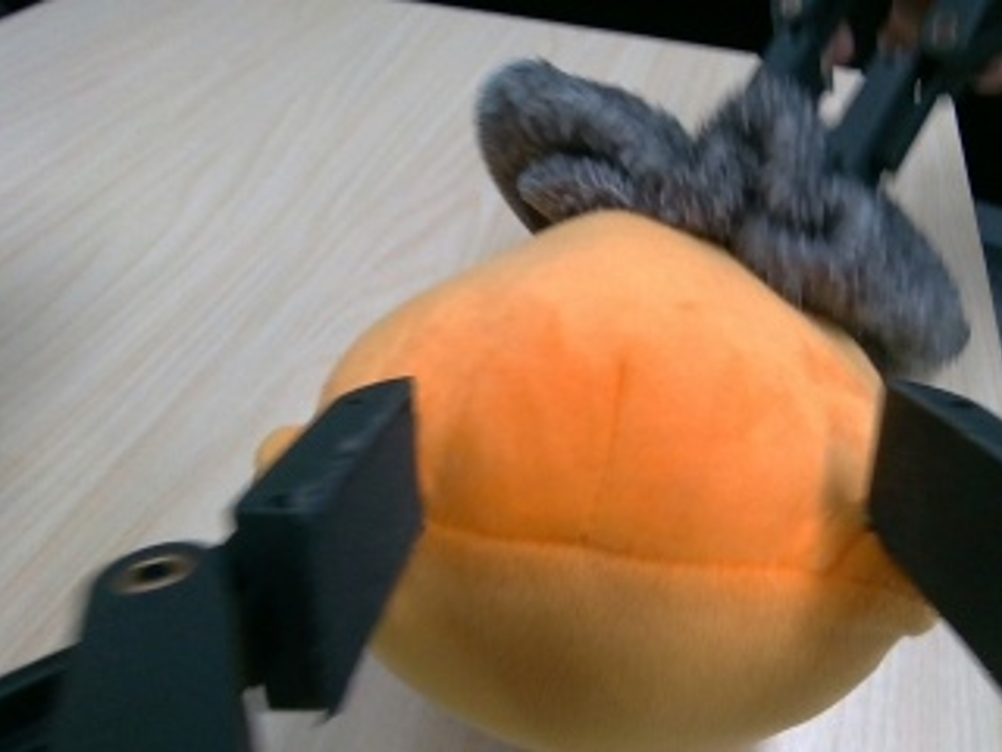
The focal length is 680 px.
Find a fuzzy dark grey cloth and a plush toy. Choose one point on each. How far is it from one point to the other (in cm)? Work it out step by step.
Fuzzy dark grey cloth: at (587, 148), depth ~ 16.1 cm
Plush toy: at (652, 600), depth ~ 8.9 cm
Difference in the image plane ~ 8.4 cm
Depth difference = 16.1 - 8.9 = 7.2 cm
Distance = sqrt(difference in the image plane**2 + depth difference**2) = sqrt(8.4**2 + 7.2**2) = 11.1 cm
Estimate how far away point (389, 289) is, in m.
0.276
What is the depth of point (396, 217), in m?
0.309
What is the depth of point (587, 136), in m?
0.160
